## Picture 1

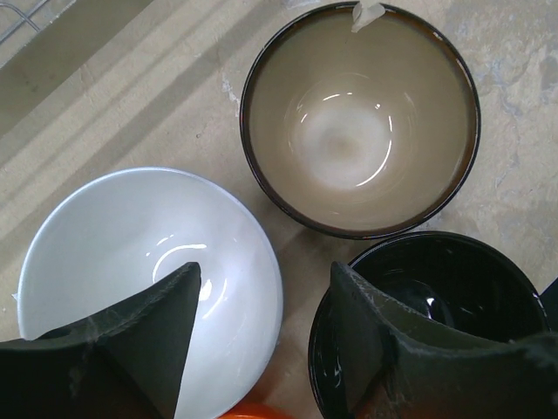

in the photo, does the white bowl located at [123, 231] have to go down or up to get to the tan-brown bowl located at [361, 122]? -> Up.
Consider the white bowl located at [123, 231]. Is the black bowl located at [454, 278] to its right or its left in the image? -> Right.
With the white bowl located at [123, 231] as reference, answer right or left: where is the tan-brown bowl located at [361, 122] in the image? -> Right.
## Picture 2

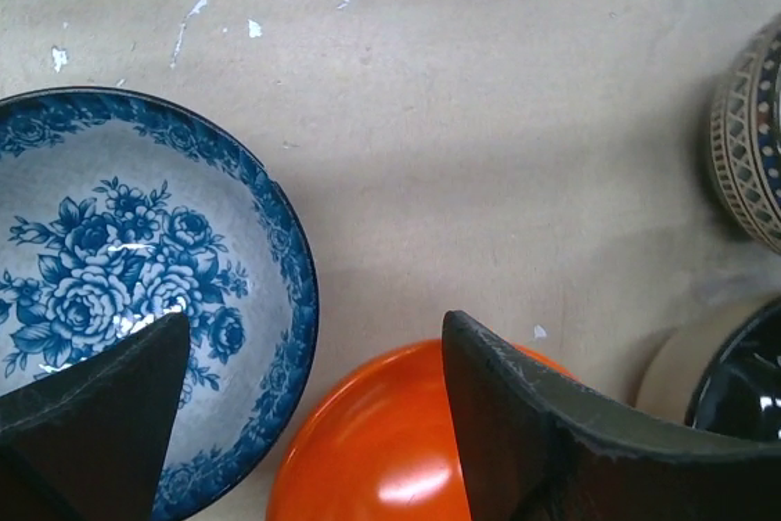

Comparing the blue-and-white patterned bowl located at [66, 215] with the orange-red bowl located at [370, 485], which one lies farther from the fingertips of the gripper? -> The blue-and-white patterned bowl.
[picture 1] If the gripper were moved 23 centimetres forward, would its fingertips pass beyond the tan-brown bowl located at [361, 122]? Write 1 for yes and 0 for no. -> 1
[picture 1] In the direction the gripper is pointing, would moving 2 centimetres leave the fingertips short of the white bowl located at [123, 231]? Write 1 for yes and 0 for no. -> 1
